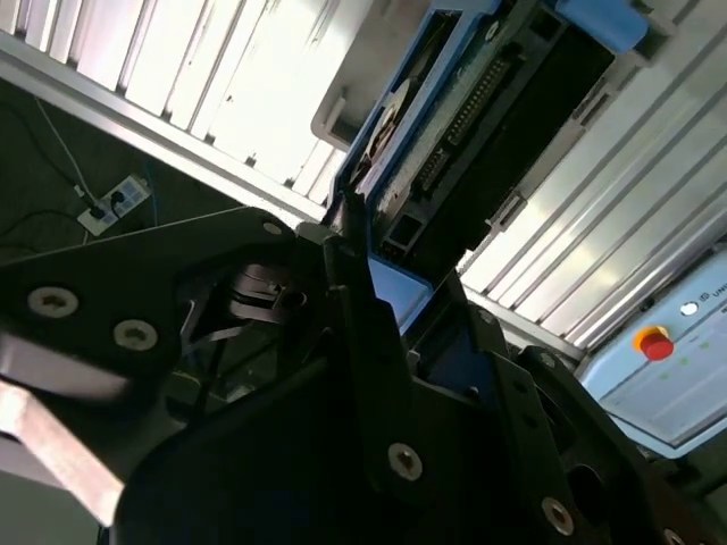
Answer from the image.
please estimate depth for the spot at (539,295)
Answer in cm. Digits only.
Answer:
49.7
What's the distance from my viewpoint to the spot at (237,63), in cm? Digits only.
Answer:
36.9
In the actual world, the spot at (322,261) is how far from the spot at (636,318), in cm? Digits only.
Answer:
49.6
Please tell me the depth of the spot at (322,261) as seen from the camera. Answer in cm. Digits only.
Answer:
10.8
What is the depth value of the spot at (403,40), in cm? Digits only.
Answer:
35.7
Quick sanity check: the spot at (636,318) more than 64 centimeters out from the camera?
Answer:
No.
